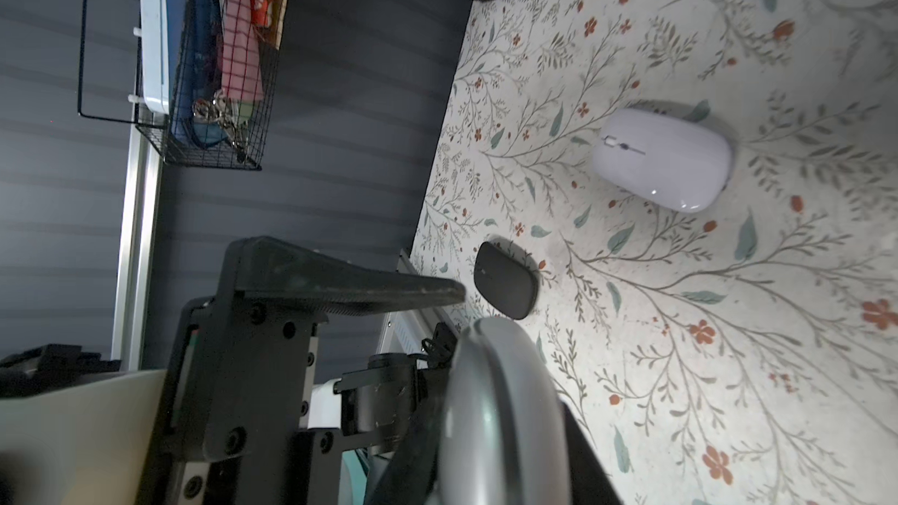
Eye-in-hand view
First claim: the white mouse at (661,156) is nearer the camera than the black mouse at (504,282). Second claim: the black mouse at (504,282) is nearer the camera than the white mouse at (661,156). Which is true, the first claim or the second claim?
The first claim

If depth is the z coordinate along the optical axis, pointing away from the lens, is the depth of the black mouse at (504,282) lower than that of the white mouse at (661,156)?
No

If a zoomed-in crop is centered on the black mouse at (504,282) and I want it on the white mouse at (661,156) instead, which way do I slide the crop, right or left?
Right

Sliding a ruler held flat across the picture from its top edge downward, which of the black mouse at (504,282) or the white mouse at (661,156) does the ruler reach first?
The white mouse

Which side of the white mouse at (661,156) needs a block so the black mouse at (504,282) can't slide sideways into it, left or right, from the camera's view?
Left

